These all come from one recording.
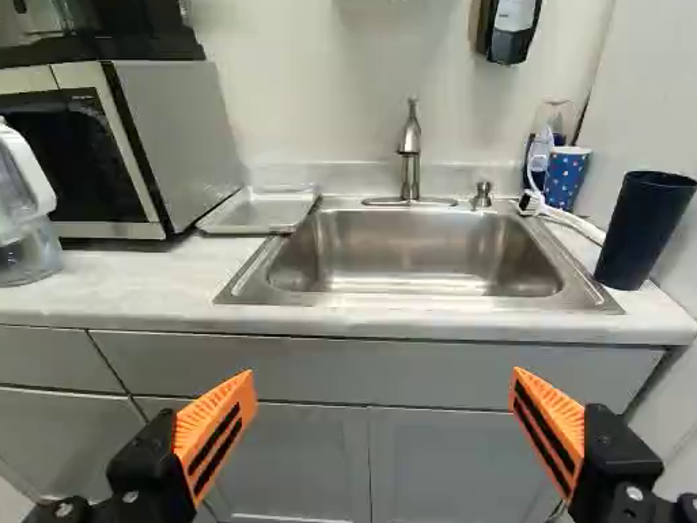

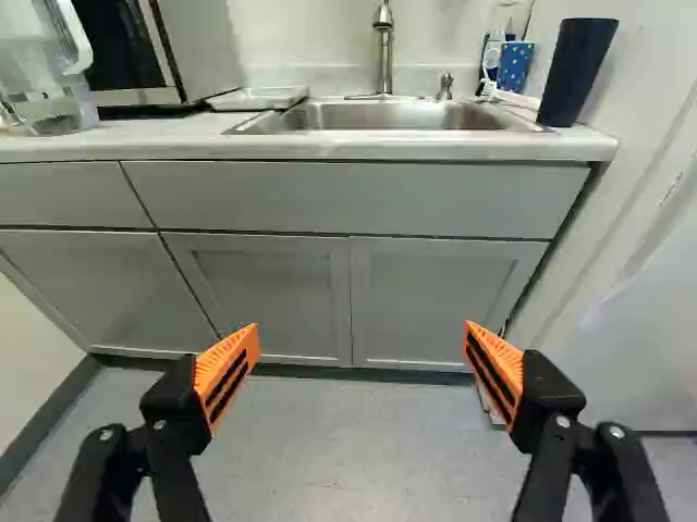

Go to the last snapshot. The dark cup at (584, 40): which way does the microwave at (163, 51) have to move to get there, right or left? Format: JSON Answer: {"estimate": "right"}
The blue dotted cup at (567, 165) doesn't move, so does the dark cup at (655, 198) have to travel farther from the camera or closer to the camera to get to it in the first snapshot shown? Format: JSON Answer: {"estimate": "farther"}
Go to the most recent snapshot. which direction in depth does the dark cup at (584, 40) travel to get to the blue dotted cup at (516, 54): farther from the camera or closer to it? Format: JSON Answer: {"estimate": "farther"}
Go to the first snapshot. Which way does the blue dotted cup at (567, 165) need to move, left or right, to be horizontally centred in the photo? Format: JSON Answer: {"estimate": "left"}
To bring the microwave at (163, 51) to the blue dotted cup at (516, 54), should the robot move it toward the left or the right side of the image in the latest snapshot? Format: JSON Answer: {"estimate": "right"}
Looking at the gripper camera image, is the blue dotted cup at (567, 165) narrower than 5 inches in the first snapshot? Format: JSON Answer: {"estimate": true}
